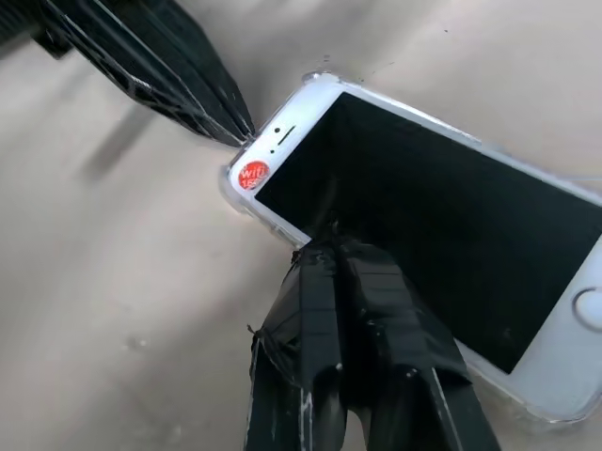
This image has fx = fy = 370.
<question>quick check: the point at [254, 402] or the point at [580, 263] closer to cam? Reply in plain English.</question>
<answer>Between the point at [580, 263] and the point at [254, 402], the nearer to the camera turns out to be the point at [254, 402].</answer>
<question>quick check: the point at [546, 268] or the point at [167, 287] closer to cam? Reply in plain English.</question>
<answer>Between the point at [167, 287] and the point at [546, 268], the nearer to the camera turns out to be the point at [546, 268].</answer>
<question>quick check: the point at [527, 424] or the point at [69, 174] closer to cam? Reply in plain English.</question>
<answer>Between the point at [69, 174] and the point at [527, 424], the nearer to the camera turns out to be the point at [527, 424].</answer>
<question>What's the straight distance from the point at [69, 174] over to the point at [580, 263]? Reply in plain English.</question>
<answer>Going straight from the point at [69, 174] to the point at [580, 263] covers 162 millimetres.</answer>
